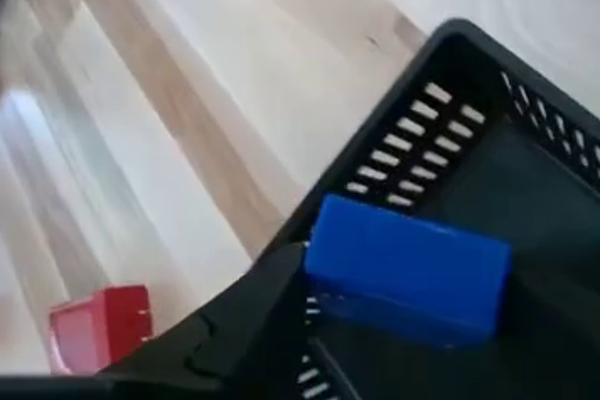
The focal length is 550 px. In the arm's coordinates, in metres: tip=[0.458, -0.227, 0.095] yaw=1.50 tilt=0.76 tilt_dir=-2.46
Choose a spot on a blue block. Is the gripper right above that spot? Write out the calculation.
Blue block: at (408, 269)
Going straight down, the gripper lands at: (401, 268)
Gap right in the picture ≈ 0.010 m
Gap up in the picture ≈ 0.000 m
Picture right, in the arm's axes = (cos(yaw), sin(yaw)) = (cos(1.50), sin(1.50)) = (0.071, 0.997)
Picture up, in the arm's axes = (-sin(yaw), cos(yaw)) = (-0.997, 0.071)
Move = gap right * picture right + gap up * picture up = 0.010 * (0.071, 0.997) + 0.000 * (-0.997, 0.071) = (0.001, 0.010) m
Target = tip + move = (0.458, -0.227) + (0.001, 0.010) = (0.459, -0.217) m
Distance to move = sqrt(0.001^2 + 0.010^2) = 0.010 m
Lined up (within 0.02 m)? 0.010 < 0.02, so yes
